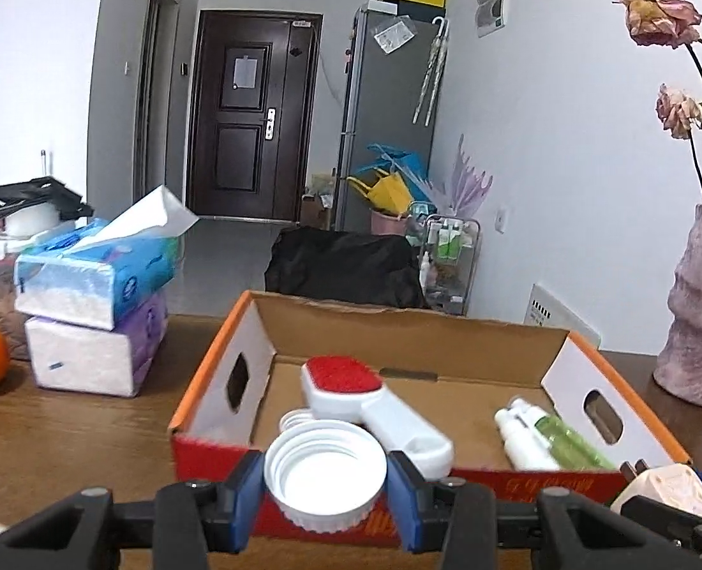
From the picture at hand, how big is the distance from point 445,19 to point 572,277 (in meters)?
2.203

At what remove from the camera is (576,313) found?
1.269 metres

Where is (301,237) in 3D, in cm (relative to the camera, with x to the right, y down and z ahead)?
(-15.8, -15.4, 153.6)

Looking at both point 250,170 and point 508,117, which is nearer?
point 508,117

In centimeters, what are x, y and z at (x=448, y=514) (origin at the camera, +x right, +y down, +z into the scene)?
(2.2, 5.0, 9.6)

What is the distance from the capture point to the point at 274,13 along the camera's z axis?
13.514 feet

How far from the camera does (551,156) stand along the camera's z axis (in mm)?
1477

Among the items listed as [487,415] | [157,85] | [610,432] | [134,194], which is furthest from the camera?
[157,85]

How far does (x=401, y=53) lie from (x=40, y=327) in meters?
2.912

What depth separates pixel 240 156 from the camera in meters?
4.565

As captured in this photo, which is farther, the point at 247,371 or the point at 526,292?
the point at 526,292

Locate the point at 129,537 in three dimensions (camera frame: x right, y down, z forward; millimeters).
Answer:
(-49, 55, 86)

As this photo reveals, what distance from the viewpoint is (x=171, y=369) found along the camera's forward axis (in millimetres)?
424

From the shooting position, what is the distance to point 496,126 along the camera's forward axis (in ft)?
6.425

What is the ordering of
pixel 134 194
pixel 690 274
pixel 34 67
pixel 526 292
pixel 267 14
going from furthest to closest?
1. pixel 267 14
2. pixel 134 194
3. pixel 34 67
4. pixel 526 292
5. pixel 690 274

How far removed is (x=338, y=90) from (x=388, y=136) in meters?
1.762

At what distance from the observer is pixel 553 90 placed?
4.778 ft

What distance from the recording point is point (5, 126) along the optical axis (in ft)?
7.009

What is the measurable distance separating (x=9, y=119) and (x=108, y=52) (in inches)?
27.77

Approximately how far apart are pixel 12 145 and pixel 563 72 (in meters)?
2.764

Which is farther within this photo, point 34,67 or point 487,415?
point 34,67

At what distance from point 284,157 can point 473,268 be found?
3.045 metres

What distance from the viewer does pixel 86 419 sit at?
0.329 meters
